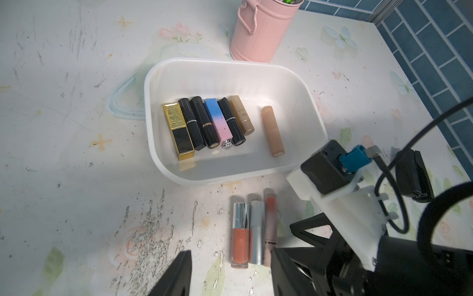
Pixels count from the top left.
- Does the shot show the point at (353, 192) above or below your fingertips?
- Above.
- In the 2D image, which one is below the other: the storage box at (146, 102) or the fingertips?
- The fingertips.
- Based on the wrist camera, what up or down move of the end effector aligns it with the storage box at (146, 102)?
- Up: 55 millimeters.
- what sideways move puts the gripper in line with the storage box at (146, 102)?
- Left: 99 millimeters.
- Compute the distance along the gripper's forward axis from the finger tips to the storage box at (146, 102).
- 138 millimeters.
